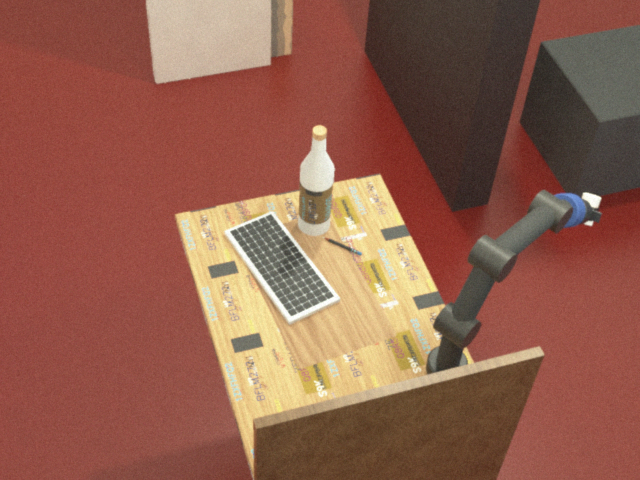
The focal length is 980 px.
quick q: the bottle seen at <316, 187> under 1 metre from the cam?
no

quick q: the keyboard seen at <281, 267> under 1 metre from the cam?
no

quick q: the spot at <251, 189> under 8 metres from the cam?
yes

quick q: the spot at <290, 180> under 8 metres from the cam?
yes

